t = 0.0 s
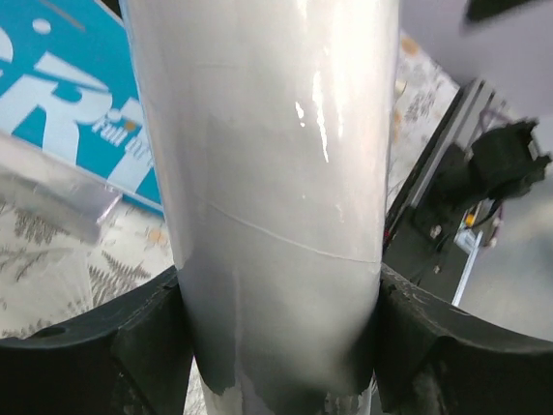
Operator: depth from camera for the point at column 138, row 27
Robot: approximately 7.6 cm
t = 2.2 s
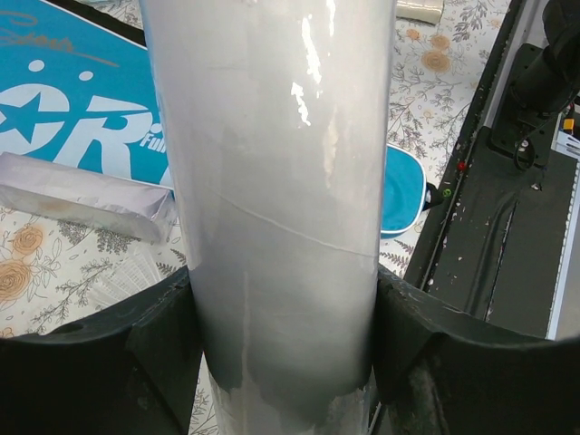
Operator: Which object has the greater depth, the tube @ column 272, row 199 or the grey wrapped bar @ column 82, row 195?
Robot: the grey wrapped bar
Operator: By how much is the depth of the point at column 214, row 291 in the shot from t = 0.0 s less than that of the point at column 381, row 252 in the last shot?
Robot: 27.6 cm
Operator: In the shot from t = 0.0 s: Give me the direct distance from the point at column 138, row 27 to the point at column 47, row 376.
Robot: approximately 6.4 cm
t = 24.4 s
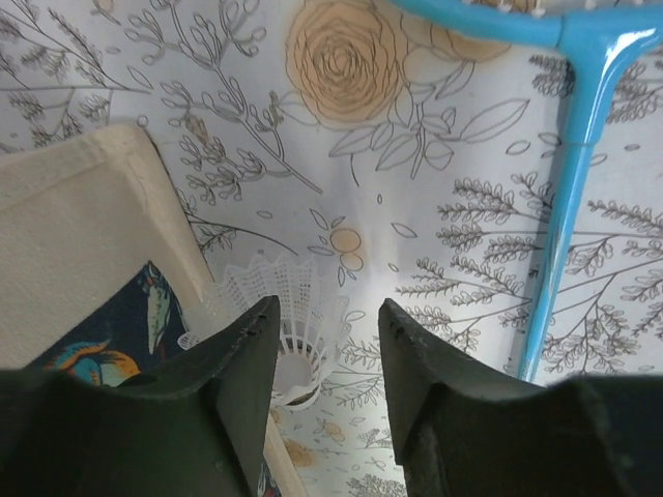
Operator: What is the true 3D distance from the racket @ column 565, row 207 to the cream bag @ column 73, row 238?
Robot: approximately 16.6 cm
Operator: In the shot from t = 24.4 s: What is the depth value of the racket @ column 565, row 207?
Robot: approximately 11.9 cm
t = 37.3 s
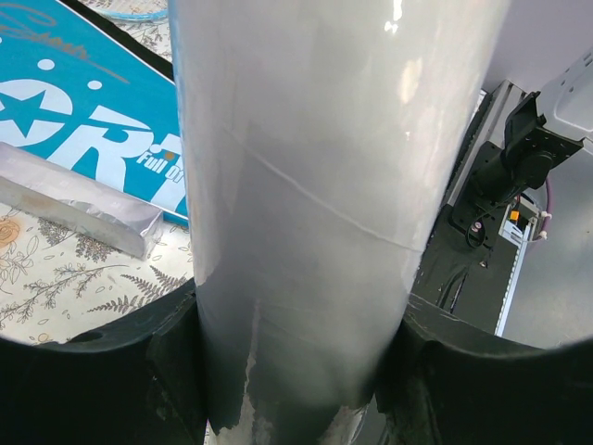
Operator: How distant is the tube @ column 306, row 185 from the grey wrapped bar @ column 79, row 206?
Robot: approximately 34.0 cm
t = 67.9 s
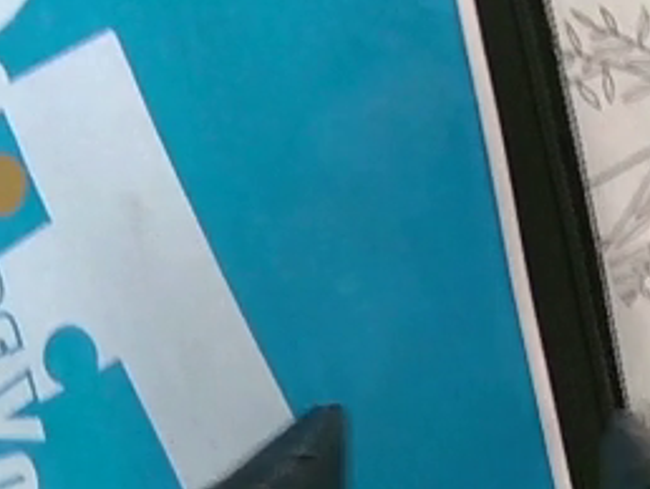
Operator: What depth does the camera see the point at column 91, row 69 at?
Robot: approximately 18.8 cm
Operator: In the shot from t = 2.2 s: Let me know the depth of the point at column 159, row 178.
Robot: approximately 36.5 cm
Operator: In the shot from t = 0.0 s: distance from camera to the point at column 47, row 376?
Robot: approximately 5.3 cm
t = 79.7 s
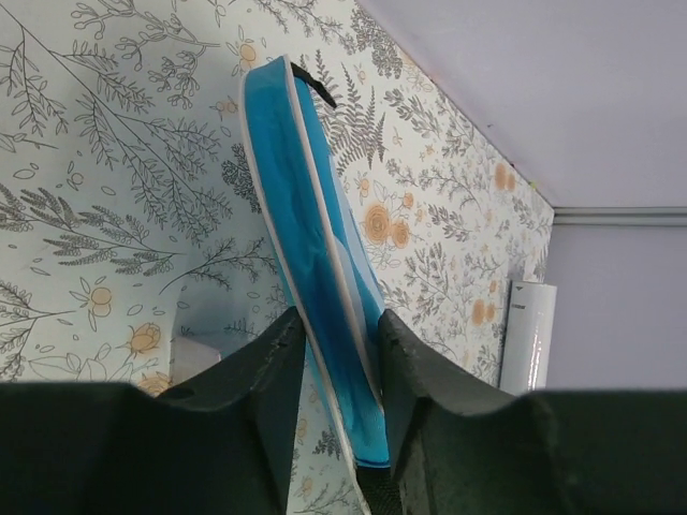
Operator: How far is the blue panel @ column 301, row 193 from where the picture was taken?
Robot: approximately 13.9 cm
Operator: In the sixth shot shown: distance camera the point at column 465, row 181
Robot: approximately 54.1 cm
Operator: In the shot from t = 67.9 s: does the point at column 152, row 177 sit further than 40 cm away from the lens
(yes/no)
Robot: no
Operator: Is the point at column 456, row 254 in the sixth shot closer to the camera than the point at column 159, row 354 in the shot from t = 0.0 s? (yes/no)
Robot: no
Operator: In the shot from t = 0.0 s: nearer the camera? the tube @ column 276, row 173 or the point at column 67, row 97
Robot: the tube @ column 276, row 173
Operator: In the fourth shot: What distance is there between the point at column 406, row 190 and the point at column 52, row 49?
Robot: approximately 54.8 cm
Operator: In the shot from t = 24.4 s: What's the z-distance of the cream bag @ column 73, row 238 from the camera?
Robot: approximately 14.6 cm
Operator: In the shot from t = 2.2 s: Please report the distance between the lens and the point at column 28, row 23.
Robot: approximately 44.0 cm
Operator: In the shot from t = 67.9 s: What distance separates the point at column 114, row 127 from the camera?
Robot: approximately 18.6 cm
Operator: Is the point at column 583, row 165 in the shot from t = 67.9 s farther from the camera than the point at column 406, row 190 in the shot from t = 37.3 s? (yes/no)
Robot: yes
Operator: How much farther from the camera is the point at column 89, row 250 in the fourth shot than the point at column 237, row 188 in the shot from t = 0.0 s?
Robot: 28.2 cm
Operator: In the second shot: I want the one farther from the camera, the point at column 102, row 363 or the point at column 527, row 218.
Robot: the point at column 527, row 218
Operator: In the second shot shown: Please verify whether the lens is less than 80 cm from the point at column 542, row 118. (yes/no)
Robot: yes
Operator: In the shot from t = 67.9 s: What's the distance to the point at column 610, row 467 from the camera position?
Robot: approximately 11.8 cm
